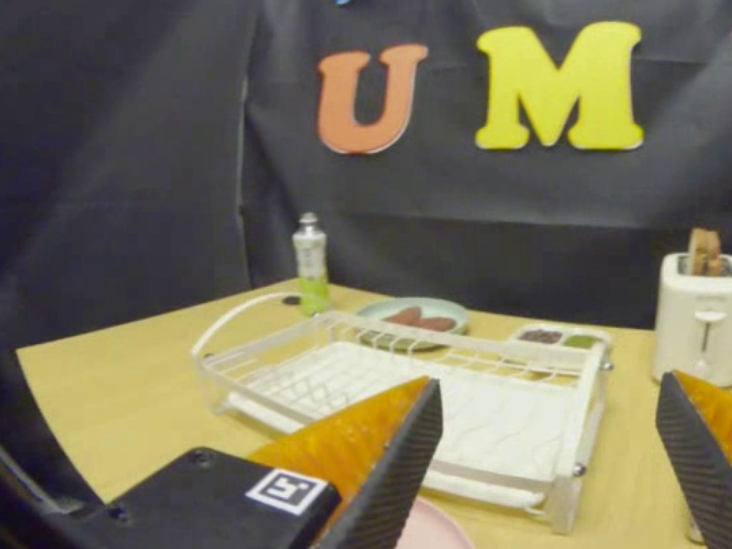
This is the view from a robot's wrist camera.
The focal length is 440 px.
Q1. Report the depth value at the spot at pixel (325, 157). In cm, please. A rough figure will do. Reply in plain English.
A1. Roughly 108 cm.

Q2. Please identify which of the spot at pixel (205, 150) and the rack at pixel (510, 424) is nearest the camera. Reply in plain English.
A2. Looks like the rack at pixel (510, 424).

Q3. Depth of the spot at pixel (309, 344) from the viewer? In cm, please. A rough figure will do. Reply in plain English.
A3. Around 70 cm.

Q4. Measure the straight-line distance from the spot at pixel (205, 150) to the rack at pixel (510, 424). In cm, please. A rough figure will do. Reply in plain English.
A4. About 114 cm.

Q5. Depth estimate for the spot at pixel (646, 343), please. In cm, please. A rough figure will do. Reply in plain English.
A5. That's 61 cm.

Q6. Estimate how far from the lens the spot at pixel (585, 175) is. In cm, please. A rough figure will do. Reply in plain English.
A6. Estimated at 73 cm.

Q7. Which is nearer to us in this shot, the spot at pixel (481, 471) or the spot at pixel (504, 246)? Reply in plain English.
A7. The spot at pixel (481, 471) is in front.

